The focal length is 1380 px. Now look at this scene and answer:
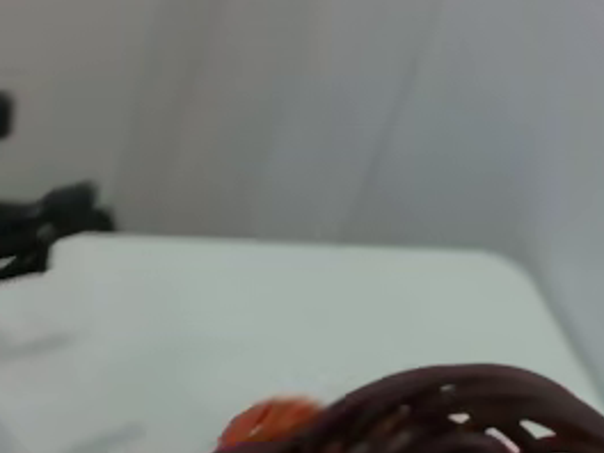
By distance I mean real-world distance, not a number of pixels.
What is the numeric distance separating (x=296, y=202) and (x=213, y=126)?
0.716 ft

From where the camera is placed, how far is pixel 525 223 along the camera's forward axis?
0.842 metres

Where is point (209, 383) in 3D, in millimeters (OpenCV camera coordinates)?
(-44, 74, 655)

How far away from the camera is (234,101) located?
132.6 centimetres

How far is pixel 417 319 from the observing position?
2.436ft

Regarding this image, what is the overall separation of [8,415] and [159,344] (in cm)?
8.9

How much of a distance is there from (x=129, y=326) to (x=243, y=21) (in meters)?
0.668

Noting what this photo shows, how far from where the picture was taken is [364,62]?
105.7cm

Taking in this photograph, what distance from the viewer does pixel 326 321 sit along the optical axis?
28.34 inches

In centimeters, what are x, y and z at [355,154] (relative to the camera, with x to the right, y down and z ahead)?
(4.2, -5.6, 107.6)

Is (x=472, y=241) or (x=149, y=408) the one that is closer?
(x=149, y=408)

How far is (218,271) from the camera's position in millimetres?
728

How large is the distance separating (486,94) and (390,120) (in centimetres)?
14.2

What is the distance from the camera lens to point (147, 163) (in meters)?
1.373

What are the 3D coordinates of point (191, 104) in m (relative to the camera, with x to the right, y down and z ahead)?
(-0.103, -0.114, 1.330)

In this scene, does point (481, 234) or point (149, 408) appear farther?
point (481, 234)

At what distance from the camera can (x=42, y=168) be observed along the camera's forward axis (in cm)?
130.8

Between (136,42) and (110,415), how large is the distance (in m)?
0.691

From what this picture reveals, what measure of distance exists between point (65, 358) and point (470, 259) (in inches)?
10.44

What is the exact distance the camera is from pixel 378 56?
1.036 meters
